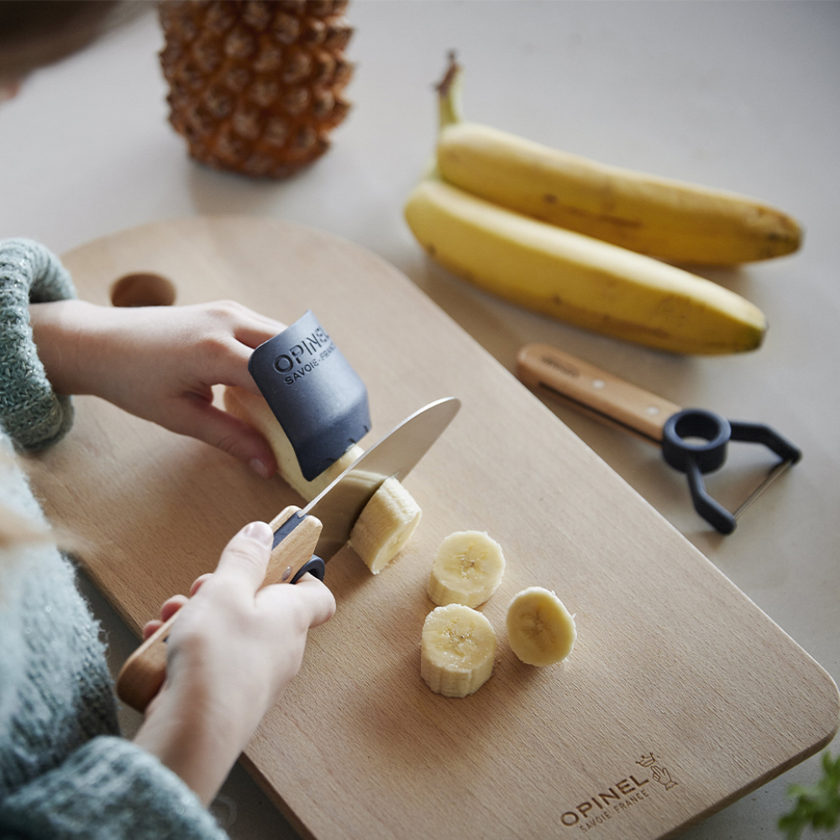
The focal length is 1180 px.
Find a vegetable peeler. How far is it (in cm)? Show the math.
Location: (655, 422)
Endpoints: (519, 352), (769, 483)
Span in the image = √((769 - 519)² + (483 - 352)²) = 282 px
Actual span ≈ 12.4 cm
Distance = focal length × actual span / span in the image = 1180 × 12.4 / 282 = 51.9 cm
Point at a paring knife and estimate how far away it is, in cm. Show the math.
Location: (308, 530)
Endpoints: (119, 696), (459, 401)
Span in the image = √((459 - 119)² + (696 - 401)²) = 450 px
Actual span ≈ 16.5 cm
Distance = focal length × actual span / span in the image = 1180 × 16.5 / 450 = 43.3 cm
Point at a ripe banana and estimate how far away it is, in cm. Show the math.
Location: (606, 196)
Endpoints: (439, 143), (792, 251)
Span in the image = √((792 - 439)² + (251 - 143)²) = 369 px
Actual span ≈ 18.2 cm
Distance = focal length × actual span / span in the image = 1180 × 18.2 / 369 = 58.2 cm
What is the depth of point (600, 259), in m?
0.546
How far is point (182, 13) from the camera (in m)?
0.563
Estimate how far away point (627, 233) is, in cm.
58.0
